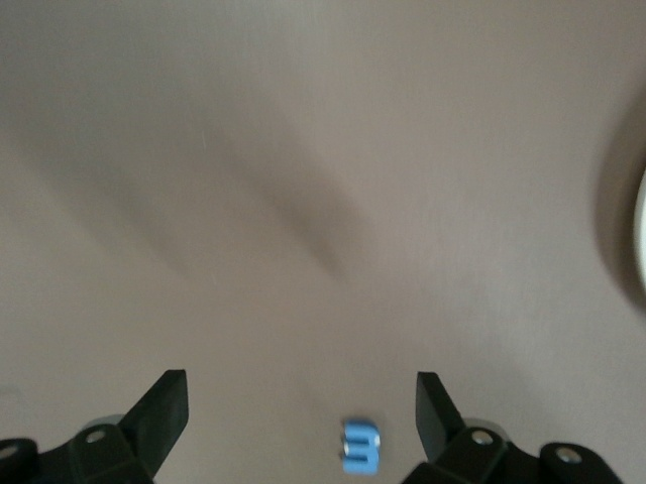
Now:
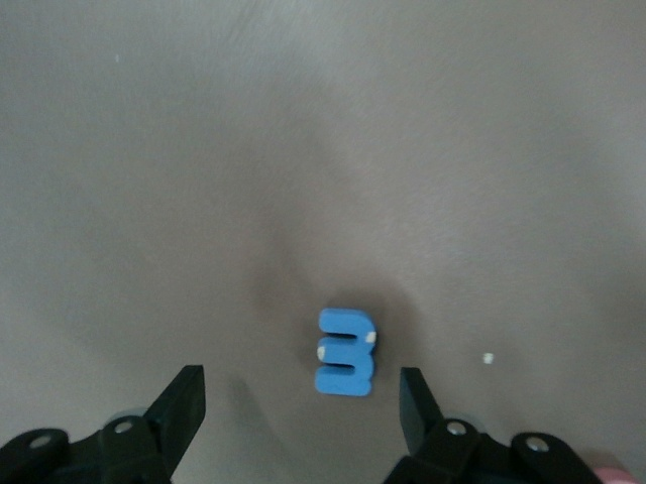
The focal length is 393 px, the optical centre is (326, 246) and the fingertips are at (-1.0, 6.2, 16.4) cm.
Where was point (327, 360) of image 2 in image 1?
[350, 455]
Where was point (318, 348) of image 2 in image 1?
[345, 449]
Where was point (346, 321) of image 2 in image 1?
[361, 431]
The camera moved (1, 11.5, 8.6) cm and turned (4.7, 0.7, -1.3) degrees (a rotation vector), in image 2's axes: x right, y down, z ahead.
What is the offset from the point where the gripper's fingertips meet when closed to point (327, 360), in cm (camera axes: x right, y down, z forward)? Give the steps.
In image 1: (350, 455)
Lens distortion: small
Without the rotation = (350, 455) rotated by (-4.7, -0.7, 1.3) degrees = (341, 499)
Disparity in y = 499 - 360 = 139 px
Pixels from centre = 499 - 246 = 253 px
Depth = (focal length * move down - pixels from centre * move ahead) / disparity = (393 * 11.5 - 253 * 8.6) / 139 = (4519.5 - 2175.8) / 139 = 2343.7 / 139 = 16.9 cm
Right of the camera = (x - centre x) * depth / focal length = (327 - 326) * 16.9 / 393 = 0.0 cm
Down from the camera = (y - centre y) * depth / focal length = (360 - 246) * 16.9 / 393 = 4.9 cm
Offset = (right, down, depth) - fingertips = (0.0, 4.9, 16.9) - (-1.0, 6.2, 16.4) = (1.0, -1.3, 0.5) cm
Would closing now pinch that exact spot? maybe
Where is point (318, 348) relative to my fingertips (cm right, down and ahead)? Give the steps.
In image 1: (345, 449)
Lens distortion: small
Without the rotation = (345, 449) rotated by (-4.7, -0.7, 1.3) degrees = (336, 492)
Disparity in y = 492 - 348 = 144 px
Pixels from centre = 492 - 246 = 246 px
Depth = (focal length * move down - pixels from centre * move ahead) / disparity = (393 * 11.5 - 246 * 8.6) / 144 = (4519.5 - 2115.6) / 144 = 2403.9 / 144 = 16.7 cm
Right of the camera = (x - centre x) * depth / focal length = (318 - 326) * 16.7 / 393 = -0.3 cm
Down from the camera = (y - centre y) * depth / focal length = (348 - 246) * 16.7 / 393 = 4.3 cm
Offset = (right, down, depth) - fingertips = (-0.3, 4.3, 16.7) - (-1.0, 6.2, 16.4) = (0.7, -1.9, 0.3) cm
Would closing now pinch that exact spot? no
